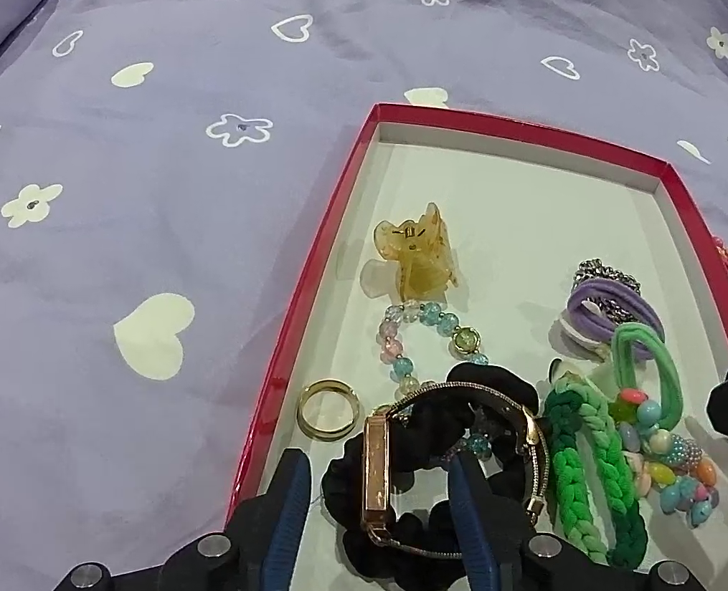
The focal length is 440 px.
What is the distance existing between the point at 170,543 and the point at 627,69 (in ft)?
1.73

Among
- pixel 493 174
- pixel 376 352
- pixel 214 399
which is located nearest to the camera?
pixel 214 399

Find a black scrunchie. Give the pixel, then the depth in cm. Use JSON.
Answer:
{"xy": [400, 526], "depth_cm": 12.0}

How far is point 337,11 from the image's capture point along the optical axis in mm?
341

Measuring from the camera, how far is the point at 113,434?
143 millimetres

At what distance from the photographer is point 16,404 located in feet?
0.47

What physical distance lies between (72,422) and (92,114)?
24.8cm

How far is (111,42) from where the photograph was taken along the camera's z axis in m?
0.33

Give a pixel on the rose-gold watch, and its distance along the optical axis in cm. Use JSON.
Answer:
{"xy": [379, 483], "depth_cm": 11.3}

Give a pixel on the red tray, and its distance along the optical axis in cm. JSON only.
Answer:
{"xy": [285, 375], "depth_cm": 15.3}

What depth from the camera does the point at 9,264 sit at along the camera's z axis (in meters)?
0.19

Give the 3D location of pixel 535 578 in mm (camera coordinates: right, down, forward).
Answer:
(32, 52, 65)

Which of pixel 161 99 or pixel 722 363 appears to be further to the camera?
pixel 161 99

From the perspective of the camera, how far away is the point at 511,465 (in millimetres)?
137

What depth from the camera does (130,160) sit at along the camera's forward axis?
0.24 metres

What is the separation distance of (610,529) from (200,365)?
168 mm

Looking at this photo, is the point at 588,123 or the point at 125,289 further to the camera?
the point at 588,123

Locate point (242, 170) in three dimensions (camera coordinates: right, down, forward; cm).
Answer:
(-6.9, -7.2, 24.0)

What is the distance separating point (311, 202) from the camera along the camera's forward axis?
0.23 m

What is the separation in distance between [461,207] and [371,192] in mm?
52
